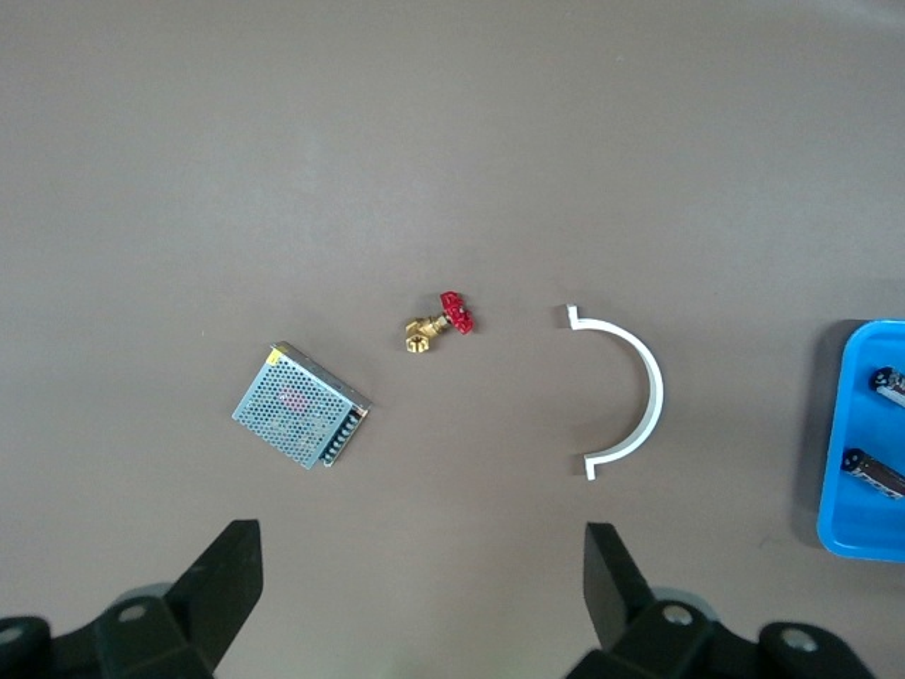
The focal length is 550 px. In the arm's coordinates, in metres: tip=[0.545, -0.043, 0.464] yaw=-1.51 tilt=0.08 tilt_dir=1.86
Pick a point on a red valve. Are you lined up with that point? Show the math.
Red valve: at (454, 307)
Going straight down, the gripper lands at: (481, 355)
Offset right in the picture ≈ -0.027 m
Offset up in the picture ≈ 0.058 m
Picture right, in the arm's axes = (cos(yaw), sin(yaw)) = (cos(-1.51), sin(-1.51)) = (0.061, -0.998)
Picture up, in the arm's axes = (-sin(yaw), cos(yaw)) = (0.998, 0.061)
Move = offset right × picture right + offset up × picture up = -0.027 × (0.061, -0.998) + 0.058 × (0.998, 0.061) = (0.056, 0.030) m
Target = tip + move = (0.545, -0.043) + (0.056, 0.030) = (0.601, -0.013) m
Length of the move = √(0.056² + 0.030²) = 0.064 m
Lined up (within 0.02 m)? 0.064 ≥ 0.02, so no
